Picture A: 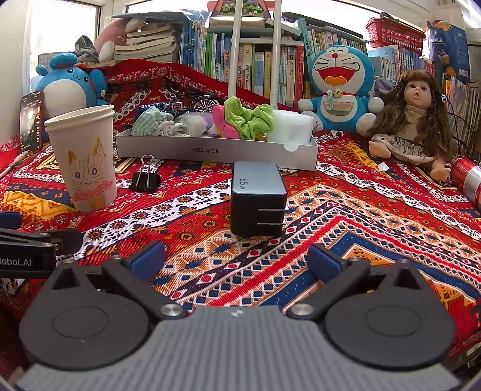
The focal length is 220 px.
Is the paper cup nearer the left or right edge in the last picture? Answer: left
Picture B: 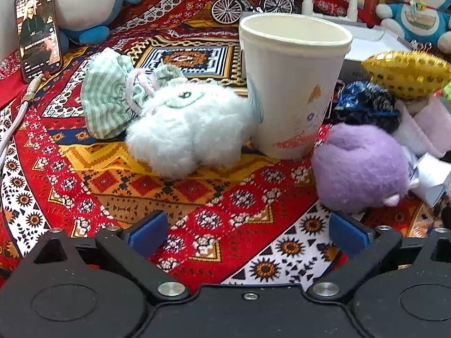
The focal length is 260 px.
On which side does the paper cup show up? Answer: right
